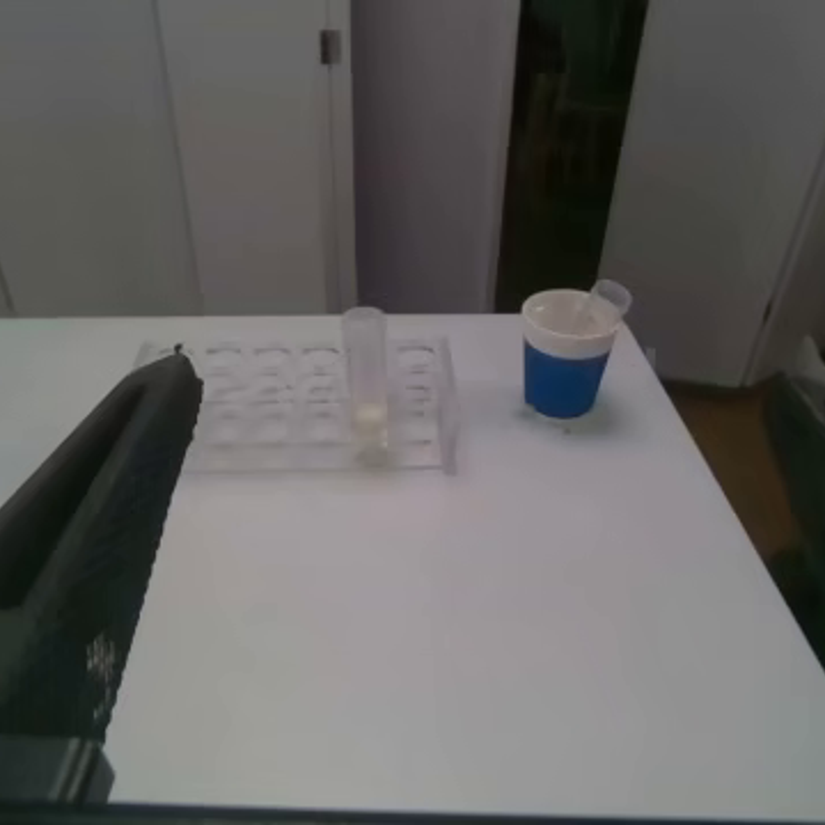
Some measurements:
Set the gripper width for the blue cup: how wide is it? 0.064 m
